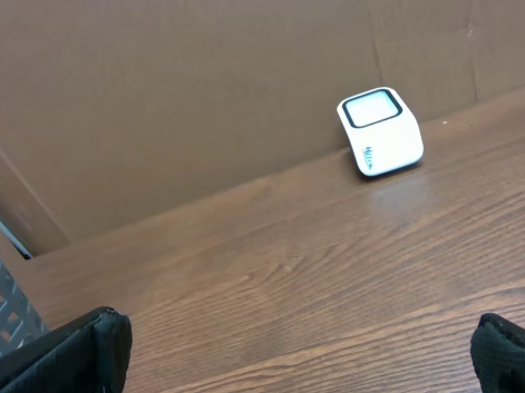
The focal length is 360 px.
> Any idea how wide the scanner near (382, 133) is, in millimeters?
92 millimeters
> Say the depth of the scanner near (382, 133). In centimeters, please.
47.3 centimeters
